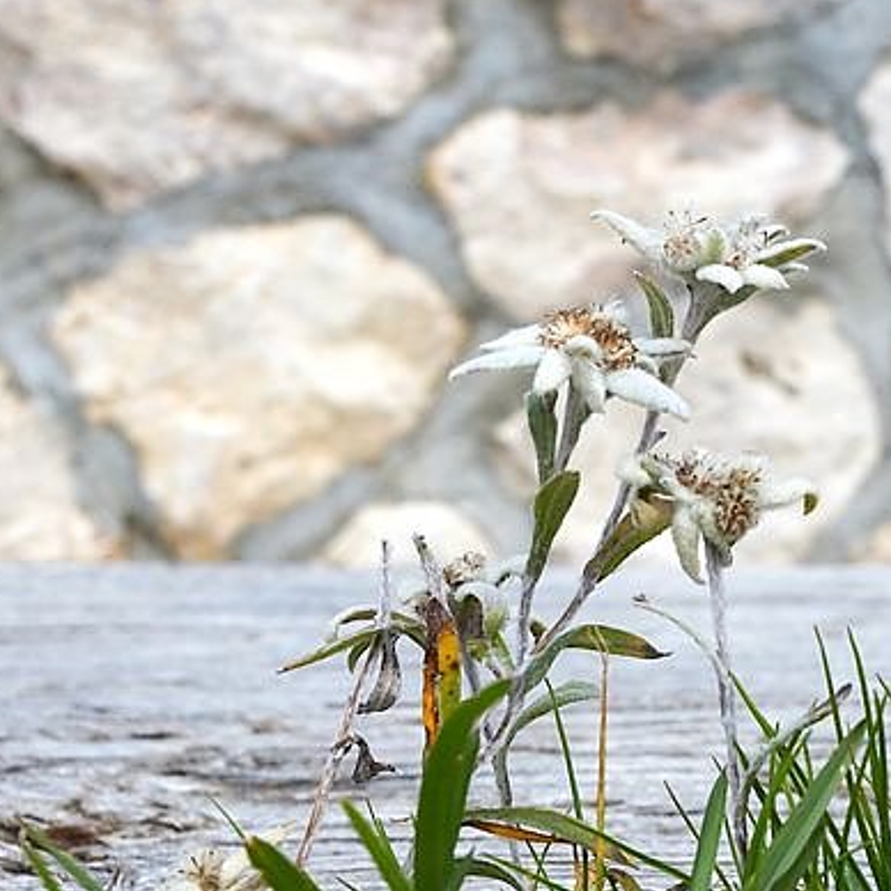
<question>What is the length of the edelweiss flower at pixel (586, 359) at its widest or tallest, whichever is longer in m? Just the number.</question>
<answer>0.040</answer>
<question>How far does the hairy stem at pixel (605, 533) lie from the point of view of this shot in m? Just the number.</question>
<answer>0.636</answer>
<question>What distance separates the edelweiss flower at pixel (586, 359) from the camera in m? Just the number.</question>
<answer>0.623</answer>
